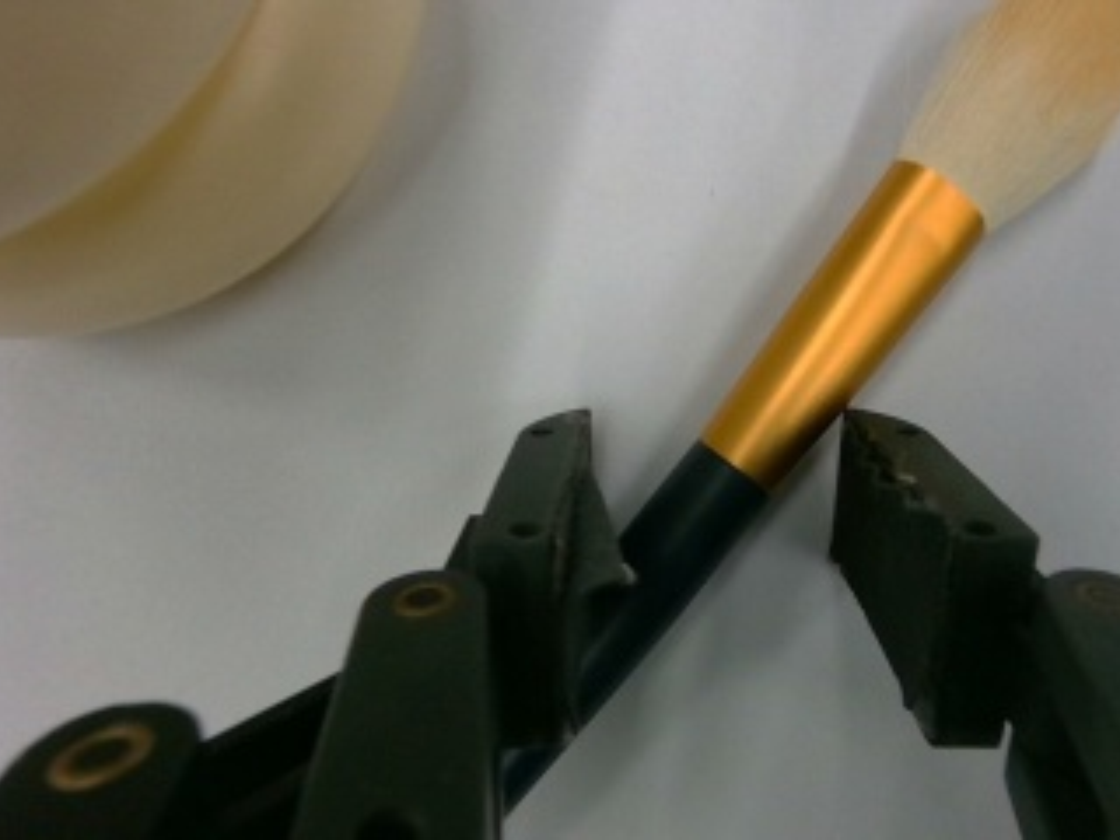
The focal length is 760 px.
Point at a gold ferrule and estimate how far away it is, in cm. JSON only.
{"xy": [911, 236], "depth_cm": 9.8}
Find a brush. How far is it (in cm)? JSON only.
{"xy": [1030, 85], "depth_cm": 10.2}
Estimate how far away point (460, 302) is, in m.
0.11
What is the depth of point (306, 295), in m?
0.11
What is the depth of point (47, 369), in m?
0.11
